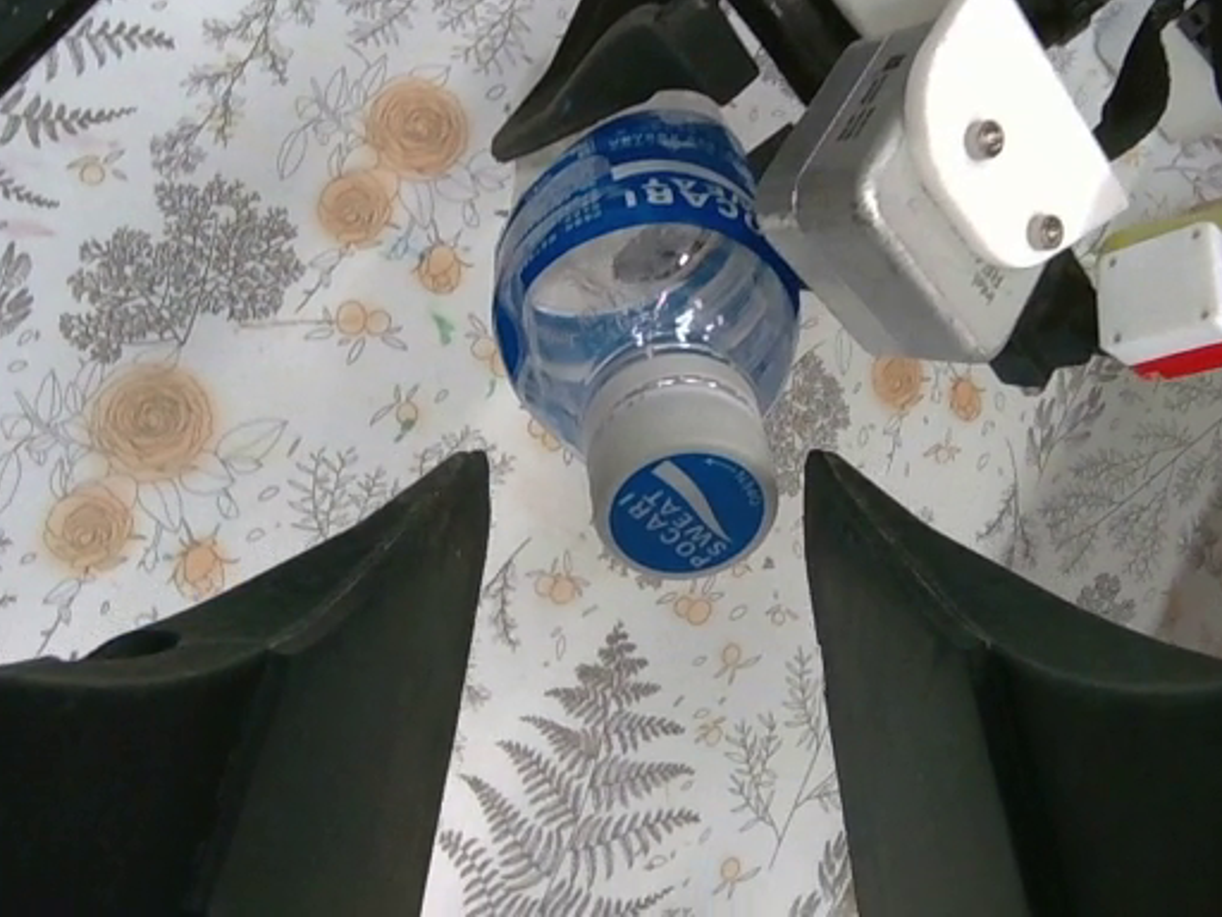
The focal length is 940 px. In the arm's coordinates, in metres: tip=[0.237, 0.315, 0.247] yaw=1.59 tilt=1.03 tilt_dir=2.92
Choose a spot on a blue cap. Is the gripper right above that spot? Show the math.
Blue cap: pixel (695, 507)
Where the gripper would land: (643, 474)
Offset right in the picture ≈ 0.006 m
Offset up in the picture ≈ -0.005 m
Picture right, in the arm's axes = (cos(yaw), sin(yaw)) = (cos(1.59), sin(1.59)) = (-0.019, 1.000)
Picture up, in the arm's axes = (-sin(yaw), cos(yaw)) = (-1.000, -0.019)
Move = offset right × picture right + offset up × picture up = 0.006 × (-0.019, 1.000) + (-0.005) × (-1.000, -0.019) = (0.005, 0.006) m
Target = tip + move = (0.237, 0.315) + (0.005, 0.006) = (0.242, 0.321) m
Length of the move = √(0.005² + 0.006²) = 0.008 m
Lined up (within 0.02 m)? 0.008 < 0.02, so yes
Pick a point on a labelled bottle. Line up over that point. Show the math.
Labelled bottle: pixel (647, 263)
Where the gripper would land: (643, 474)
Offset right in the picture ≈ 0.007 m
Offset up in the picture ≈ 0.037 m
Picture right, in the arm's axes = (cos(yaw), sin(yaw)) = (cos(1.59), sin(1.59)) = (-0.019, 1.000)
Picture up, in the arm's axes = (-sin(yaw), cos(yaw)) = (-1.000, -0.019)
Move = offset right × picture right + offset up × picture up = 0.007 × (-0.019, 1.000) + 0.037 × (-1.000, -0.019) = (-0.037, 0.006) m
Target = tip + move = (0.237, 0.315) + (-0.037, 0.006) = (0.200, 0.321) m
Length of the move = √((-0.037)² + 0.006²) = 0.037 m
Lined up before moving (within 0.02 m)? 0.037 ≥ 0.02, so no
